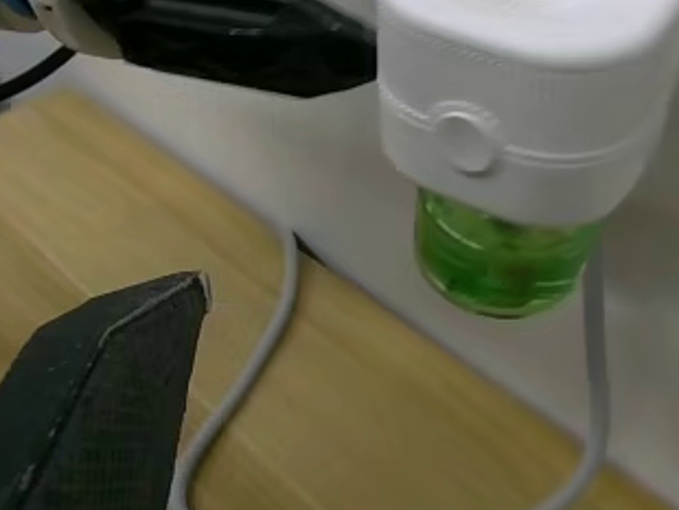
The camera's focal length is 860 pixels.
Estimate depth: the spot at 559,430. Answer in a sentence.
Looking through the camera, the spot at 559,430 is about 38.3 cm away.
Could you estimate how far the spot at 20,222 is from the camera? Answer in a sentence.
Along the camera's viewing axis, the spot at 20,222 is 53.8 cm out.
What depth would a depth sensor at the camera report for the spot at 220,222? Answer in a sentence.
The z-distance from the camera to the spot at 220,222 is 51.7 cm.
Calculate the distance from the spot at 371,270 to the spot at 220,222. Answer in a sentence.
In the real scene, the spot at 371,270 and the spot at 220,222 are separated by 11.3 cm, point to point.
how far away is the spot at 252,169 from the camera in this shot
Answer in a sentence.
The spot at 252,169 sits 49.1 cm from the camera.
